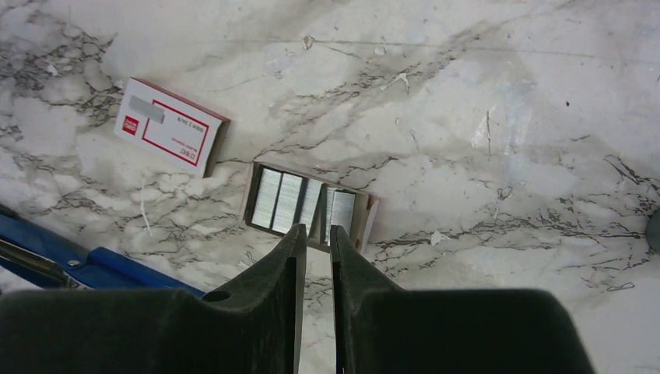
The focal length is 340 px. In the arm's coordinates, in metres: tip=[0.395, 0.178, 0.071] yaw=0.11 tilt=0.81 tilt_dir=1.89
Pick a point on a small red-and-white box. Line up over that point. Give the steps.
Small red-and-white box: pixel (173, 128)
Where the gripper would land: (341, 214)
Offset right in the picture ≈ -0.103 m
Offset up in the picture ≈ 0.052 m
Picture right, in the arm's axes = (cos(yaw), sin(yaw)) = (cos(0.11), sin(0.11)) = (0.994, 0.110)
Picture up, in the arm's axes = (-sin(yaw), cos(yaw)) = (-0.110, 0.994)
Move = offset right × picture right + offset up × picture up = -0.103 × (0.994, 0.110) + 0.052 × (-0.110, 0.994) = (-0.108, 0.040) m
Goal = tip + move = (0.395, 0.178) + (-0.108, 0.040) = (0.287, 0.218) m
Distance to move = √((-0.108)² + 0.040²) = 0.115 m
Lined up before moving (within 0.02 m)? 0.115 ≥ 0.02, so no
